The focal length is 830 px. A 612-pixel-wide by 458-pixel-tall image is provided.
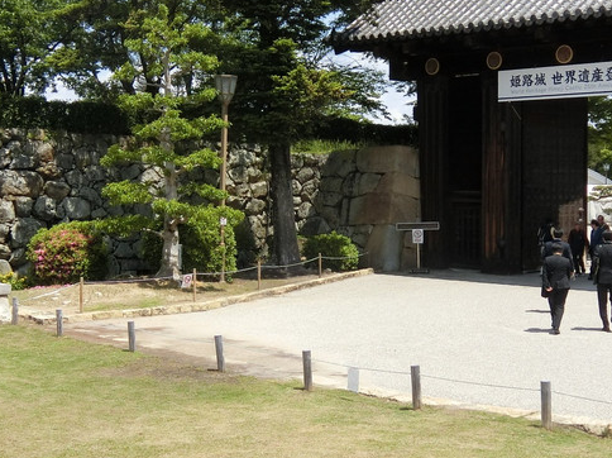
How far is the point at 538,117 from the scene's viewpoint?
64.4ft

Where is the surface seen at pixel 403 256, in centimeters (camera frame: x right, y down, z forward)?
(244, 66, 2074)

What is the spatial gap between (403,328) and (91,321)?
4.89 m

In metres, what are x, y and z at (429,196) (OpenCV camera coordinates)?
(3.08, -0.82, 20.76)

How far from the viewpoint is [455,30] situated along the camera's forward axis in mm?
18055

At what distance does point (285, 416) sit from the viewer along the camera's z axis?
7843 millimetres

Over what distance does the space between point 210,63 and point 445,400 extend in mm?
9781

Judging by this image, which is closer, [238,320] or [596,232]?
[238,320]

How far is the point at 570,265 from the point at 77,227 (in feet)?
32.8

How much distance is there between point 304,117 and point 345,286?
3780 mm

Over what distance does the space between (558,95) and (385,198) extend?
17.4 ft

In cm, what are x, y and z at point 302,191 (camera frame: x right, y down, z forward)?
(-9, -103, 2256)

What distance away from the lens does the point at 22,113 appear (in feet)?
58.8

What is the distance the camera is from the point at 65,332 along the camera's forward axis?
12314 mm

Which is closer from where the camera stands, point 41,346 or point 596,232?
point 41,346

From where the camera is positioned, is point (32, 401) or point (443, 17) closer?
point (32, 401)

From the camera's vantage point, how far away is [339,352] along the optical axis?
1112 centimetres

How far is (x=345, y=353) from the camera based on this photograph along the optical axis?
11032mm

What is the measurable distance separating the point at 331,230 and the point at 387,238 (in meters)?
2.33

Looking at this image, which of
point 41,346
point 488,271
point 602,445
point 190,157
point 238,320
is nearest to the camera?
point 602,445

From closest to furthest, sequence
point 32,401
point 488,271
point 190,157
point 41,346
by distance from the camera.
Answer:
point 32,401
point 41,346
point 190,157
point 488,271

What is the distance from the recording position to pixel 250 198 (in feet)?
70.9

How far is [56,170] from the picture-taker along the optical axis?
1855cm
